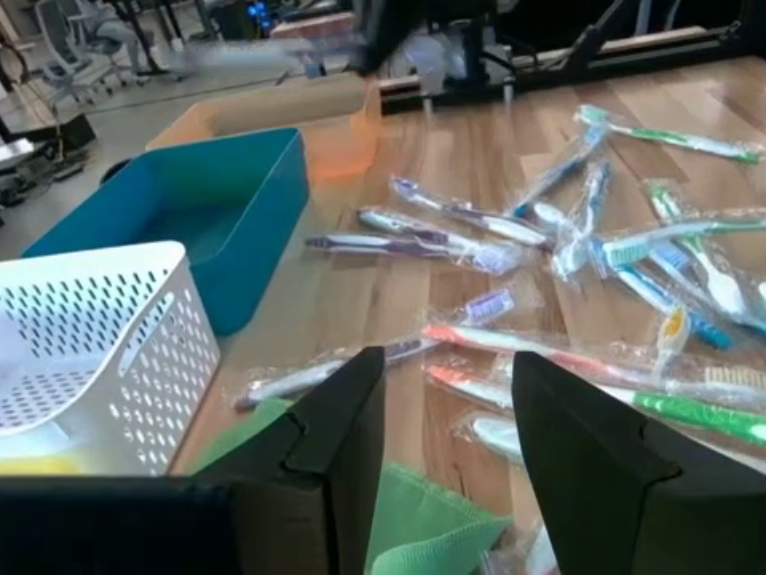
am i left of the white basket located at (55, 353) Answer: No
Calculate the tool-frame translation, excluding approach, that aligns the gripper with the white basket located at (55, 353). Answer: Left: 0.270 metres, then down: 0.117 metres.
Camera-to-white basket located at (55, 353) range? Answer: Approximately 0.380 metres.
